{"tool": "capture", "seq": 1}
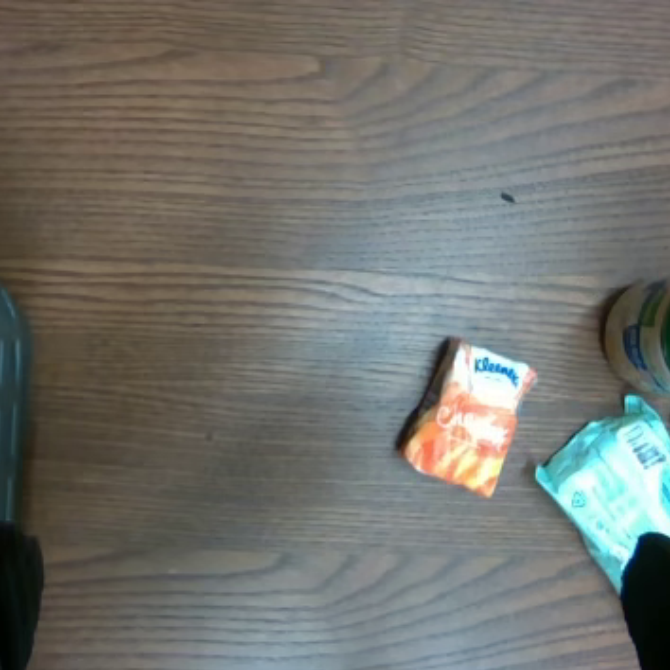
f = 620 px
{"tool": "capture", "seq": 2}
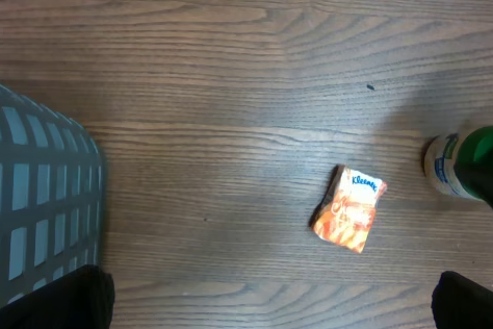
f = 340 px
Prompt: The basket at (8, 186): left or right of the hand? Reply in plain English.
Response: My answer: left.

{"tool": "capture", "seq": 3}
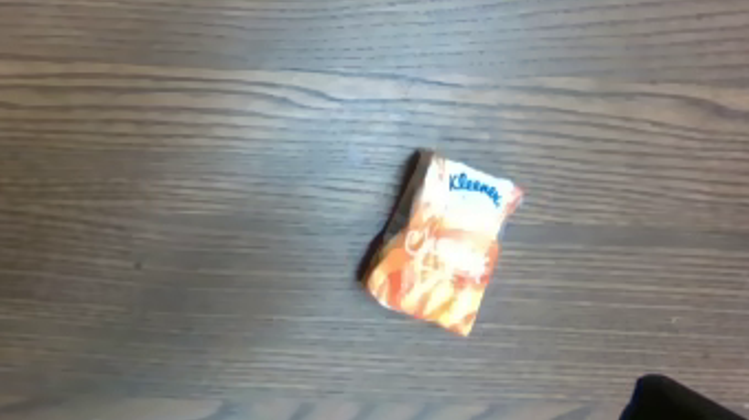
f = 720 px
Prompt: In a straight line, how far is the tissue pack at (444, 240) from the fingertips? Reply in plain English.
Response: 24.1cm from the fingertips.

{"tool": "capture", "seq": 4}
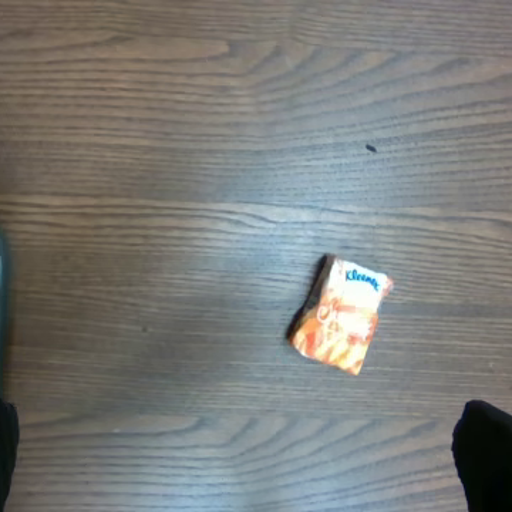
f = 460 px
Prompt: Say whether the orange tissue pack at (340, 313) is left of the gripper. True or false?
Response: false

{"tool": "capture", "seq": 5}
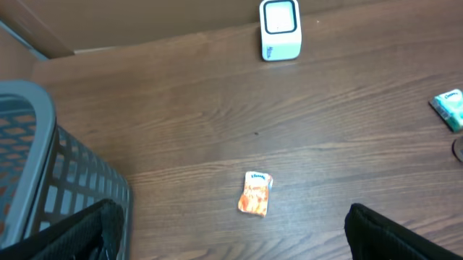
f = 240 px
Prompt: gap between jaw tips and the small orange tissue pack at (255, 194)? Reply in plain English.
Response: Distance is 34.1cm.

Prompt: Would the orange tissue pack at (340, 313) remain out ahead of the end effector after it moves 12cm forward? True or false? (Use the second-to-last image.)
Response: true

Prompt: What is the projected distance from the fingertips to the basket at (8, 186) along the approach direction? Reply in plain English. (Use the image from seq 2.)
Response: Around 7.7cm forward.

